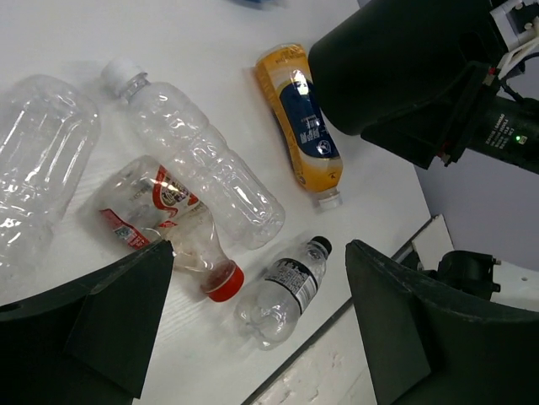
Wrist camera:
1. quick check: the white-capped bottle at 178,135 to the left of gripper? Format: JSON
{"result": true}
2. On screen, relative to the white cap at 120,71, is the white-capped bottle up or down? Format: JSON
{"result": "down"}
3. Is the white cap at 120,71 to the left of the tool center point of the end effector? Format: JSON
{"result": true}
